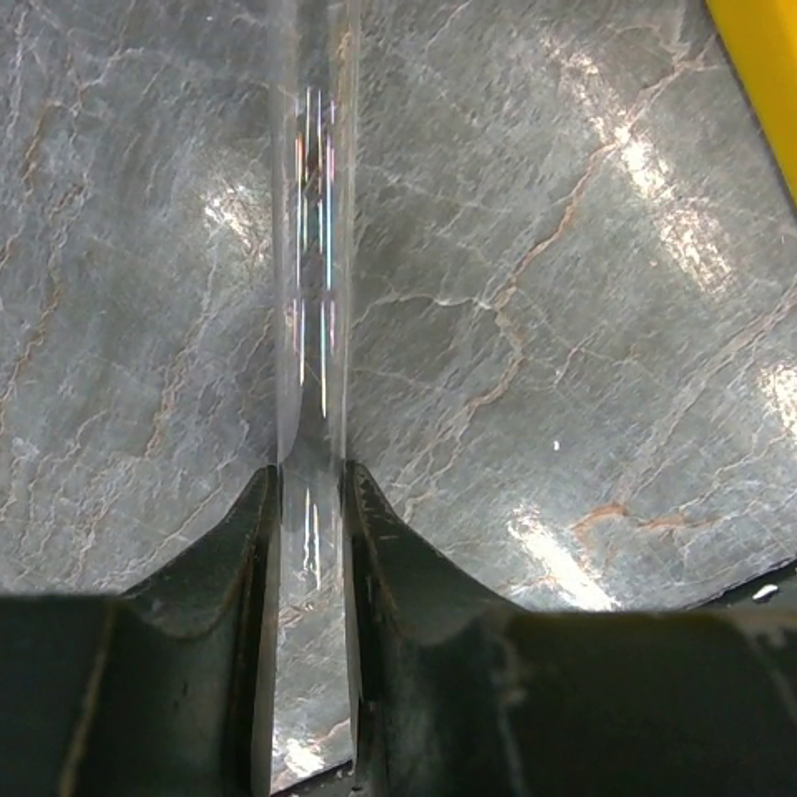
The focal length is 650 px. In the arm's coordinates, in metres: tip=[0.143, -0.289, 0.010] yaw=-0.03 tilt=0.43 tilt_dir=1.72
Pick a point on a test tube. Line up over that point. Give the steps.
Test tube: at (317, 32)
Spot straight below the gripper: (316, 469)
Offset right in the image ≈ 0.000 m
Offset up in the image ≈ 0.090 m
Image right, in the arm's axes = (cos(yaw), sin(yaw)) = (cos(-0.03), sin(-0.03)) = (1.000, -0.030)
Image up, in the arm's axes = (-sin(yaw), cos(yaw)) = (0.030, 1.000)
Move = offset right · image right + offset up · image up = 0.000 · (1.000, -0.030) + 0.090 · (0.030, 1.000) = (0.003, 0.090) m
Target = tip + move = (0.143, -0.289) + (0.003, 0.090) = (0.146, -0.199) m
Length of the move = √(0.003² + 0.090²) = 0.090 m
Lined up already (within 0.02 m)? 0.090 ≥ 0.02, so no
